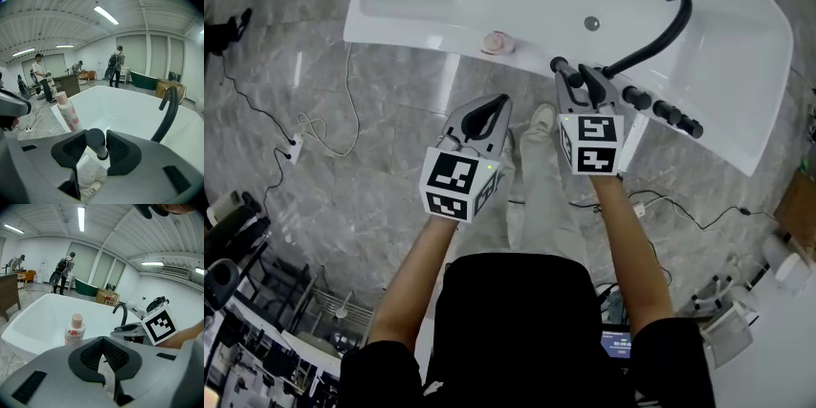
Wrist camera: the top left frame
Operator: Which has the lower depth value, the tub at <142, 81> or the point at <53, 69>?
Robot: The tub at <142, 81>.
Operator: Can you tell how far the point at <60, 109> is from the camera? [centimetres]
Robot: 15.8 centimetres.
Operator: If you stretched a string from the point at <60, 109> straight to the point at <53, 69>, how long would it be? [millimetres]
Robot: 6315 millimetres.
